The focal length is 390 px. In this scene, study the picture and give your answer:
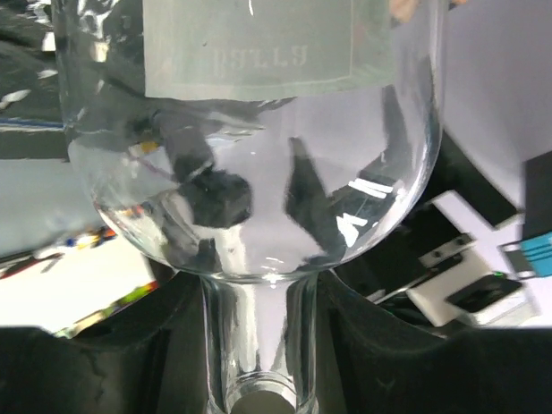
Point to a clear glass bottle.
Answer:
(251, 164)

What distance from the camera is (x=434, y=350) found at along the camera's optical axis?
4.1cm

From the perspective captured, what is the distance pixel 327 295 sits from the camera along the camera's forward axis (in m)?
0.097

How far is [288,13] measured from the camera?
0.247 ft

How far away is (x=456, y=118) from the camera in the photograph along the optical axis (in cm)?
64.4

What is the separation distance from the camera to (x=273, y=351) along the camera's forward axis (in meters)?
0.108

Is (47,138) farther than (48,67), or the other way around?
(47,138)

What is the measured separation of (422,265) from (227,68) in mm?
246

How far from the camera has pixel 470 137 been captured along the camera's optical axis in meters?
0.642

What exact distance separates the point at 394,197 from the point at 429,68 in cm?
3.2

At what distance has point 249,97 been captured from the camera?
79 mm

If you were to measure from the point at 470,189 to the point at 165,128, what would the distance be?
0.266 meters

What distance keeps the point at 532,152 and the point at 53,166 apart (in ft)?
2.223

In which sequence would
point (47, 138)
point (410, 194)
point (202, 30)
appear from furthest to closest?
point (47, 138) > point (410, 194) > point (202, 30)

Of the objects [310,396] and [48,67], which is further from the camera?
[48,67]

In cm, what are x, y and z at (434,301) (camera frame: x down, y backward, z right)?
(6.6, -26.9, 11.0)

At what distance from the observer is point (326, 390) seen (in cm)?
8.9

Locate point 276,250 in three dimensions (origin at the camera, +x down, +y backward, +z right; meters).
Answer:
(0.010, -0.088, 0.000)
